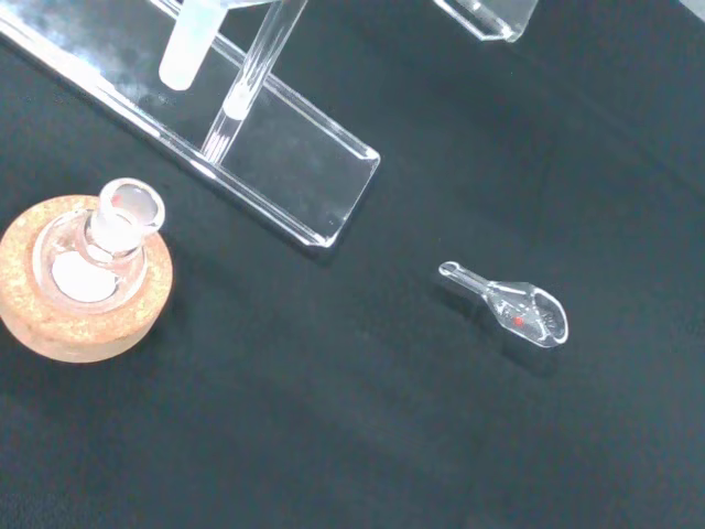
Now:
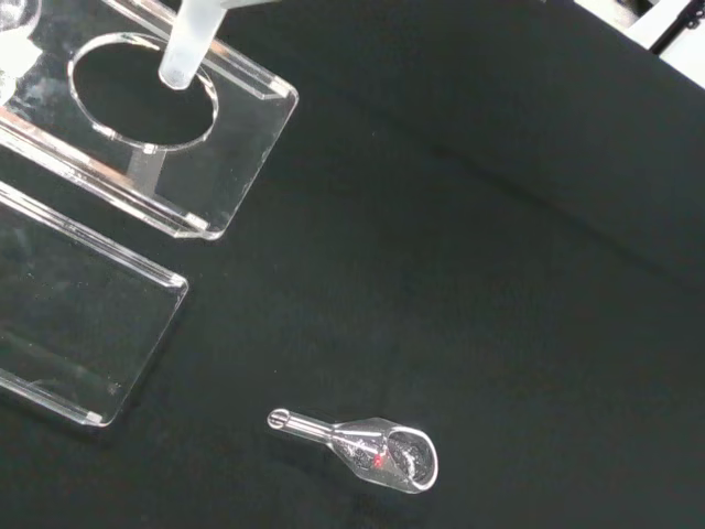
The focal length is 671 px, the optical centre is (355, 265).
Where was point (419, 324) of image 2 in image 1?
[548, 225]
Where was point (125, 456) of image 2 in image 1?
[338, 273]
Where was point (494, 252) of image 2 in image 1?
[607, 182]
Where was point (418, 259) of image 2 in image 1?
[547, 175]
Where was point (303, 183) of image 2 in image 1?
[459, 100]
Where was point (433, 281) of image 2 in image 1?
[559, 195]
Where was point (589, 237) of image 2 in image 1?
[685, 185]
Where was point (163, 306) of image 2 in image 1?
[362, 172]
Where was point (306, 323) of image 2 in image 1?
[463, 207]
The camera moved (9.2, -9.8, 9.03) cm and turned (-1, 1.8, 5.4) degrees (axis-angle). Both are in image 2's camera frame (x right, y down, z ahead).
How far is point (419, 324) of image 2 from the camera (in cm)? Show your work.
In image 1: (548, 225)
Lens distortion: small
Corrected for the turn = (548, 225) rotated by (1, -1.8, -5.4) degrees = (521, 197)
Shift in y = 197 - 324 = -127 px
Pixels from centre = 197 - 265 = -68 px
Depth = (focal length * move down - pixels from centre * move ahead) / shift = (671 * (-9.8) - (-68) * 9.03) / (-127) = (-6575.8 - (-614.04)) / (-127) = -5961.76 / (-127) = 46.9 cm
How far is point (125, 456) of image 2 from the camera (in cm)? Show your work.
In image 1: (338, 273)
Lens distortion: small
Corrected for the turn = (338, 273) rotated by (1, -1.8, -5.4) degrees = (317, 264)
Shift in x = 317 - 125 = 192 px
Pixels from centre = 317 - 355 = -38 px
Depth = (focal length * move right - pixels from centre * move ahead) / shift = (671 * 9.2 - (-38) * 9.03) / 192 = (6173.2 - (-343.14)) / 192 = 6516.34 / 192 = 33.9 cm
